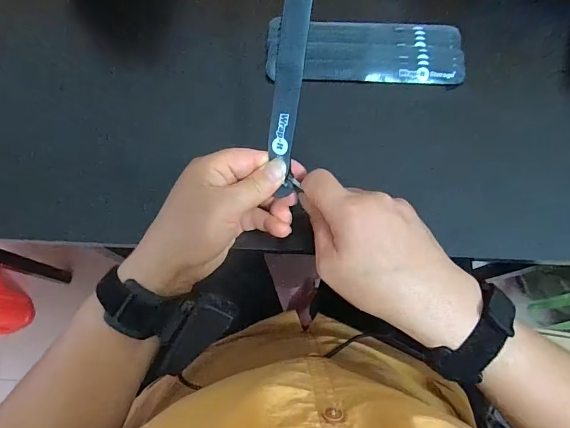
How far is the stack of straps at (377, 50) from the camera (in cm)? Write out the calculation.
Edges: (266, 50), (464, 55)
True span ≈ 20.6 cm
Apparent span = √((464 − 266)² + (55 − 50)²) = 198 px
Focal length ≈ 380 px
Distance = focal length × true span / apparent span = 380 × 20.6 / 198 = 39.5 cm
